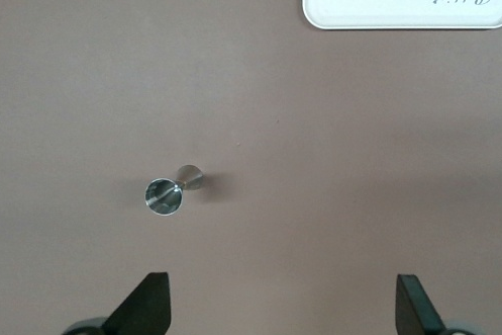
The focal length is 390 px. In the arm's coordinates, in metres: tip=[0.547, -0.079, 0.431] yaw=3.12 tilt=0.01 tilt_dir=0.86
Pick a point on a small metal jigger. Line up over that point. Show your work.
Small metal jigger: at (168, 192)
Going straight down, the gripper lands at: (302, 164)
Error right in the picture: about -0.168 m
Error up in the picture: about -0.020 m
Picture right, in the arm's axes = (cos(yaw), sin(yaw)) = (cos(3.12), sin(3.12)) = (-1.000, 0.022)
Picture up, in the arm's axes = (-sin(yaw), cos(yaw)) = (-0.022, -1.000)
Move = error right * picture right + error up * picture up = -0.168 * (-1.000, 0.022) + (-0.020) * (-0.022, -1.000) = (0.168, 0.016) m
Goal = tip + move = (0.547, -0.079) + (0.168, 0.016) = (0.715, -0.063) m
Length of the move = sqrt(0.168^2 + 0.016^2) = 0.169 m
Already lined up (within 0.02 m)? 0.169 >= 0.02, so no
